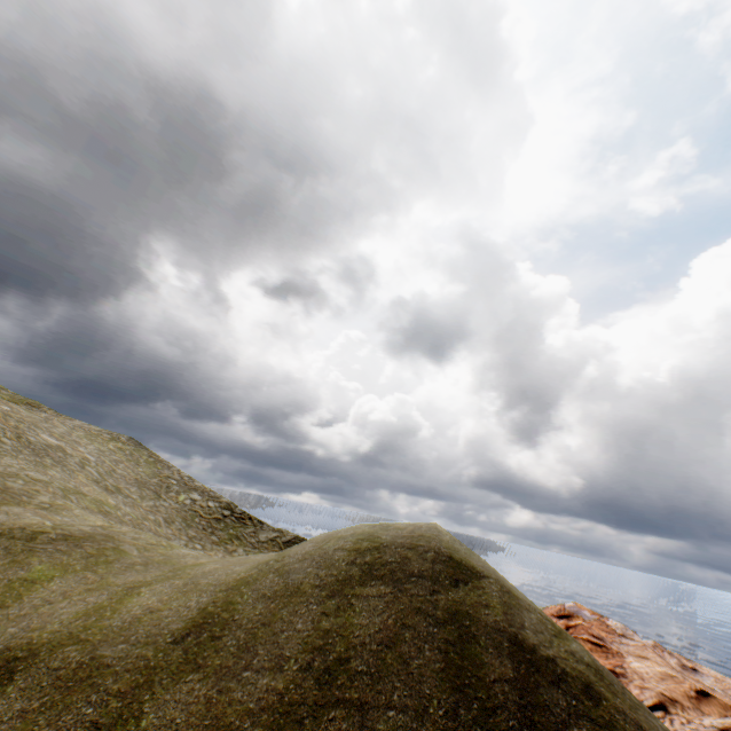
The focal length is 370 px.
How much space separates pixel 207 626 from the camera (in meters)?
8.70

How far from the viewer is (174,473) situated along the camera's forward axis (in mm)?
37598

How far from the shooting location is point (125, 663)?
7615 mm

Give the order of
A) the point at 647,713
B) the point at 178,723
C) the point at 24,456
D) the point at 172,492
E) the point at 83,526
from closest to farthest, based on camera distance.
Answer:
the point at 178,723 → the point at 647,713 → the point at 83,526 → the point at 24,456 → the point at 172,492

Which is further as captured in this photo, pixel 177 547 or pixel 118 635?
pixel 177 547

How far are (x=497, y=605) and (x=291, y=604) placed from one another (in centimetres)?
544

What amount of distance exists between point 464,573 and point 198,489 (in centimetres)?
3313

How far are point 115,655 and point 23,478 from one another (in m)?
15.6

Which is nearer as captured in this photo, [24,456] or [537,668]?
[537,668]

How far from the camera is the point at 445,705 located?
712cm

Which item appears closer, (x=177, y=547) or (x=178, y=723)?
(x=178, y=723)

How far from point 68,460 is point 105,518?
26.0 feet

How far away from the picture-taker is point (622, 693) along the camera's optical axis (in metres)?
8.98

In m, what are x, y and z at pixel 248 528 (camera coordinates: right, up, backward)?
(-10.93, -15.32, -34.11)

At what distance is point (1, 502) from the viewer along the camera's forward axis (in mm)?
14996

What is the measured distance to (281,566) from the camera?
1113 cm

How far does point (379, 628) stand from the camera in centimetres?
861

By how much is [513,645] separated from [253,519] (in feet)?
105

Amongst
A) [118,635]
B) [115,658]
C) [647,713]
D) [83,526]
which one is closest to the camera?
[115,658]

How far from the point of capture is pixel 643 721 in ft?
27.0

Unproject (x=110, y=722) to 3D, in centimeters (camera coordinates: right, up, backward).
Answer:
(-454, -638, -651)

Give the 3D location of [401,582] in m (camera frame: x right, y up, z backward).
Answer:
(1.00, -6.01, -10.07)

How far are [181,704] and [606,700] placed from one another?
29.4ft
